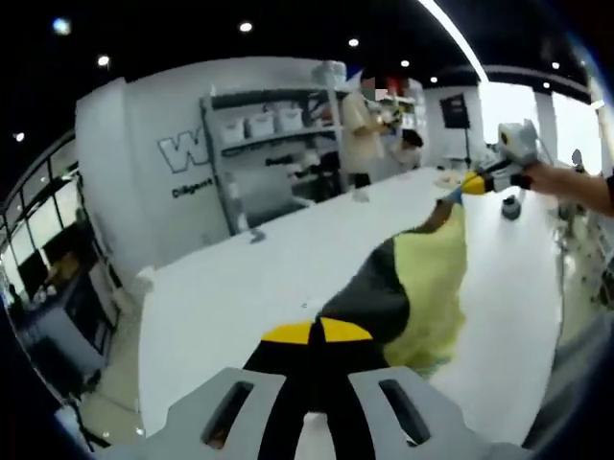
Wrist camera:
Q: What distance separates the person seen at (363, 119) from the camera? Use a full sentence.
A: In this image, the depth of the person seen at (363, 119) is roughly 1.43 m.
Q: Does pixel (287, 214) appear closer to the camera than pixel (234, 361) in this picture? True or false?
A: false
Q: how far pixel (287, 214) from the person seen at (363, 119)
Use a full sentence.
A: The straight-line distance between pixel (287, 214) and the person seen at (363, 119) is 1.07 m.
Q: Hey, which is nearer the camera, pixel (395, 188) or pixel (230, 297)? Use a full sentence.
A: When pixel (395, 188) and pixel (230, 297) are compared by distance to the camera, the closer is pixel (230, 297).
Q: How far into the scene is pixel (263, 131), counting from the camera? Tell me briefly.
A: The camera is separated from pixel (263, 131) by 1.96 m.
